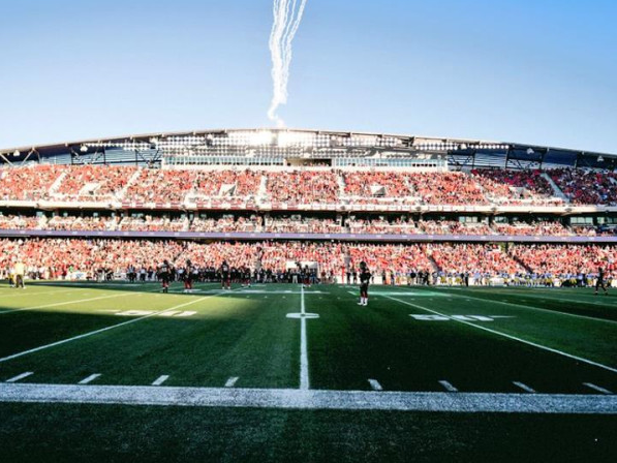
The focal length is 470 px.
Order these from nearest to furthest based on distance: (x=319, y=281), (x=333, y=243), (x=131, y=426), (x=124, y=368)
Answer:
(x=131, y=426) → (x=124, y=368) → (x=319, y=281) → (x=333, y=243)

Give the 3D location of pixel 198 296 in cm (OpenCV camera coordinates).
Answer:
(-550, 324, 2313)

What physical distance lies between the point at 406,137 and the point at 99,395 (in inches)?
2455

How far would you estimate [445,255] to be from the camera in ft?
180

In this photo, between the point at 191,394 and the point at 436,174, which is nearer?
the point at 191,394

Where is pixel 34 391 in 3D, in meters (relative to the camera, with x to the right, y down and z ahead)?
(-3.37, 1.97, 5.59)

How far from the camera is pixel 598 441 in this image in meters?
4.45

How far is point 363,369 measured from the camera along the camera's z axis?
7253mm

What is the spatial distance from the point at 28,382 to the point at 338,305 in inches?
561

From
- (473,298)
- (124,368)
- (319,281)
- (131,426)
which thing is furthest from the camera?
(319,281)

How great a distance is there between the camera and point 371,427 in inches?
182

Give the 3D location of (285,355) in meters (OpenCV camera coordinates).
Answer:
(-0.41, 2.20, 8.29)

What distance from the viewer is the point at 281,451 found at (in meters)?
3.93

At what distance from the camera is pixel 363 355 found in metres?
8.43

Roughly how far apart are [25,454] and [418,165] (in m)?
68.0

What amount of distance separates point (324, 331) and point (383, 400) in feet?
19.3

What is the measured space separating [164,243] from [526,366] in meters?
52.3

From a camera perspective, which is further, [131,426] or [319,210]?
[319,210]

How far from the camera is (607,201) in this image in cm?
6048

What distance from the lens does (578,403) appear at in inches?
224

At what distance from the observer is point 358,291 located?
30508mm

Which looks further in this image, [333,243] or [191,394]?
[333,243]

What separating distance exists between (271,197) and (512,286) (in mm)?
29801
